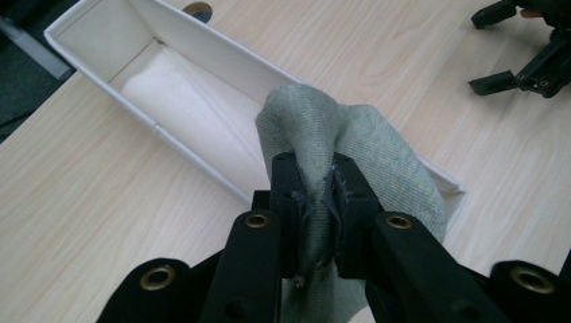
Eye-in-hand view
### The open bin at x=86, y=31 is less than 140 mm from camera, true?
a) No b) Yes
a)

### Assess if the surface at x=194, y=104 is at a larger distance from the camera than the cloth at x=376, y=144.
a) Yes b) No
a)

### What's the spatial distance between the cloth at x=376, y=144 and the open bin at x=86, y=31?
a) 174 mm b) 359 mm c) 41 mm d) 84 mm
b)

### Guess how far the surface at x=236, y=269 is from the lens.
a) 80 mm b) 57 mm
b)

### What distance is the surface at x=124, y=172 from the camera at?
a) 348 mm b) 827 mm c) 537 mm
a)

